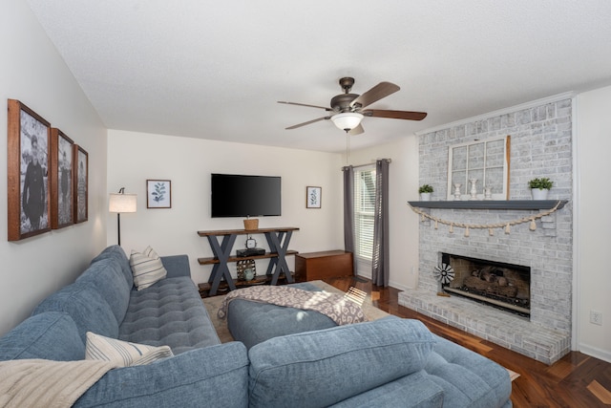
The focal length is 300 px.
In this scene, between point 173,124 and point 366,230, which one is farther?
point 366,230

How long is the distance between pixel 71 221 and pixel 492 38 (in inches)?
123

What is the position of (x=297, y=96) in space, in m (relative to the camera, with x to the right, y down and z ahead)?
(-0.08, -1.00, 2.80)

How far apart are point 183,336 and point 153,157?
3.18 m

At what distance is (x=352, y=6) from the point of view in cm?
156

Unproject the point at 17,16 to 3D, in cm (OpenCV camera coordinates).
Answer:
(-135, -88, 141)

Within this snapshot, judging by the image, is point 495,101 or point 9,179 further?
point 495,101

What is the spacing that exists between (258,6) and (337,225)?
4.72 meters

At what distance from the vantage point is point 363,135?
439cm

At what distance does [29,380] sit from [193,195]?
4.09 metres

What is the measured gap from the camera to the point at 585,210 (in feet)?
8.84

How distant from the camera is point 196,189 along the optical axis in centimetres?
463

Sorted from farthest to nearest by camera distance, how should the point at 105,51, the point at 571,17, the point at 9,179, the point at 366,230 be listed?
the point at 366,230 → the point at 105,51 → the point at 571,17 → the point at 9,179

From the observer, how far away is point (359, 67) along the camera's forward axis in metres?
2.24

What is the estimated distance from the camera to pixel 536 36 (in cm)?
183

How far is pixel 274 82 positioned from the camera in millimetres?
2508

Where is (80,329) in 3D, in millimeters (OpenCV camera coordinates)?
(-1085, 604, 1454)

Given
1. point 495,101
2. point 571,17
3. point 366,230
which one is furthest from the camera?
point 366,230

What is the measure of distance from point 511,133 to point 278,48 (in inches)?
105

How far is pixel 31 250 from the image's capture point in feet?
5.21

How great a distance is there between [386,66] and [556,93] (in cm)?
175

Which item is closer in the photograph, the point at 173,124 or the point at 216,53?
the point at 216,53

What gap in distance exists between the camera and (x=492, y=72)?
2318 millimetres
